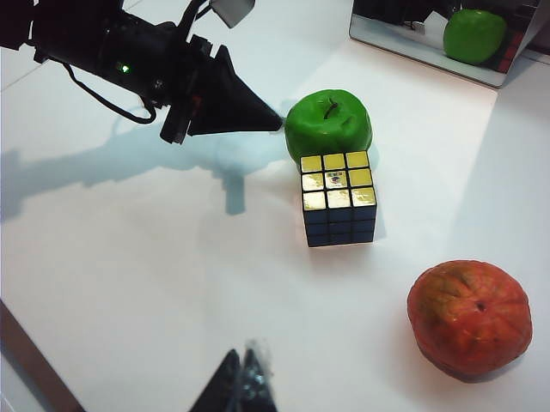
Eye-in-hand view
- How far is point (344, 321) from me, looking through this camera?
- About 31.0 centimeters from the camera.
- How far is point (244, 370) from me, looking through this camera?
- About 9.0 centimeters from the camera.
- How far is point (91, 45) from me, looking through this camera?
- About 29.8 centimeters from the camera.
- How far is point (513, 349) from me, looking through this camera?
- About 23.4 centimeters from the camera.
